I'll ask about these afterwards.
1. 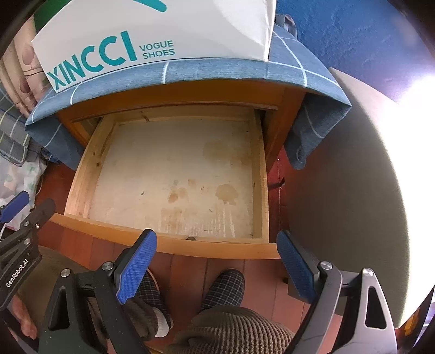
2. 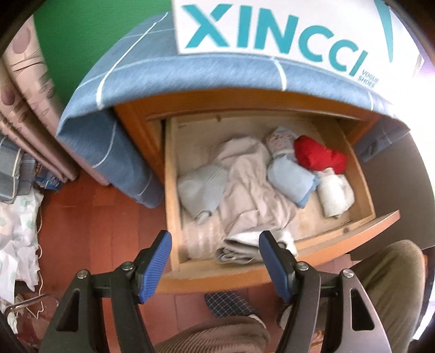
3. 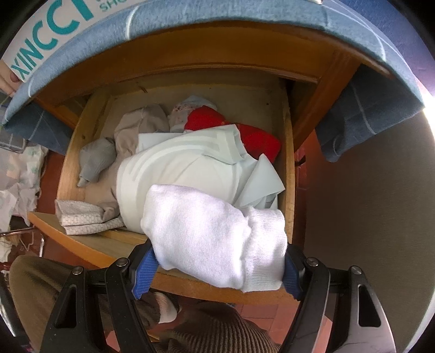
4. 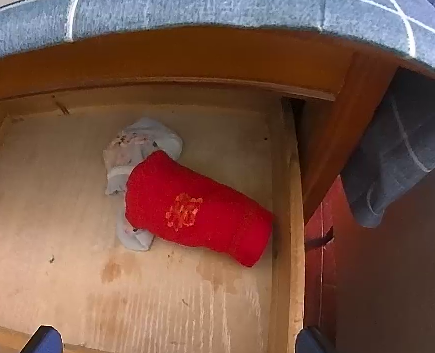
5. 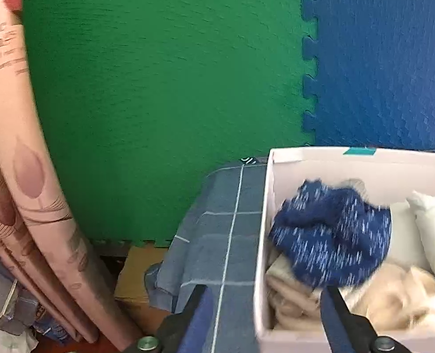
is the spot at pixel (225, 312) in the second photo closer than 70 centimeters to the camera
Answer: yes
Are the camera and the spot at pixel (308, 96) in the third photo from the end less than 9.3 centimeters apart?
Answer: no
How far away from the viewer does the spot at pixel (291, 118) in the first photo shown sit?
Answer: That's 23.8 centimeters.
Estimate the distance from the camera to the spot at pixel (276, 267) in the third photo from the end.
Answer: It's roughly 8.6 centimeters from the lens.
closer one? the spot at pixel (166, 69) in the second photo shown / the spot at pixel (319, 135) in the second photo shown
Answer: The spot at pixel (166, 69) in the second photo shown, by the look of it.
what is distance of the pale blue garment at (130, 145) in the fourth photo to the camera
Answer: The pale blue garment at (130, 145) in the fourth photo sits about 31.9 centimeters away.
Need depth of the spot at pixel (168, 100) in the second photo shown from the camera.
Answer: Somewhere near 16.7 centimeters.
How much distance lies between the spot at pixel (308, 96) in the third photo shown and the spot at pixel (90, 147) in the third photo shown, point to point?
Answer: Best guess: 35.5 centimeters.
